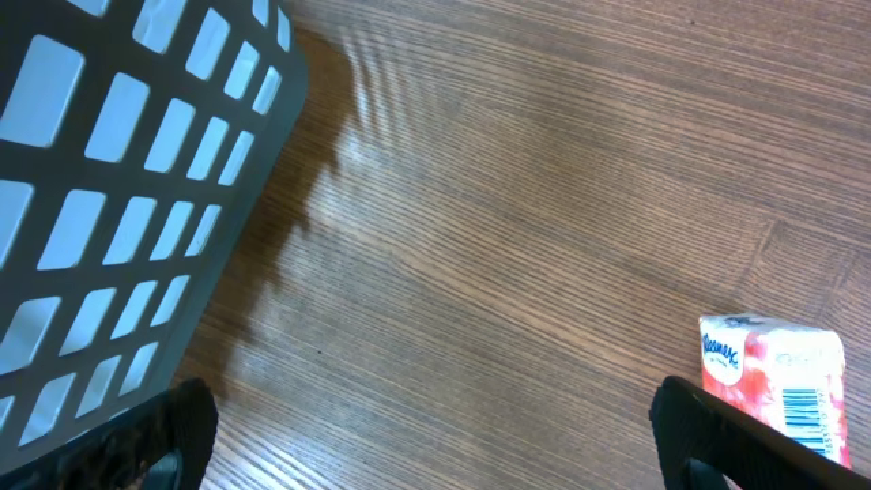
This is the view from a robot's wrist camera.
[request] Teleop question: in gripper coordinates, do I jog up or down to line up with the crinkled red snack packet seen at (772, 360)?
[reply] down
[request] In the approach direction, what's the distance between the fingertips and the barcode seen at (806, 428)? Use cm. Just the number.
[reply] 4.3
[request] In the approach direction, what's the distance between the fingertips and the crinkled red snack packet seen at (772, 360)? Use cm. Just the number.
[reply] 5.7
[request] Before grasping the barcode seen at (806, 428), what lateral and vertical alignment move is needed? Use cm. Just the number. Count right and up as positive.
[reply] 13.5, -5.7
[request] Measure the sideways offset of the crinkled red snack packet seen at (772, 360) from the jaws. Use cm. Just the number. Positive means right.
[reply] 12.6
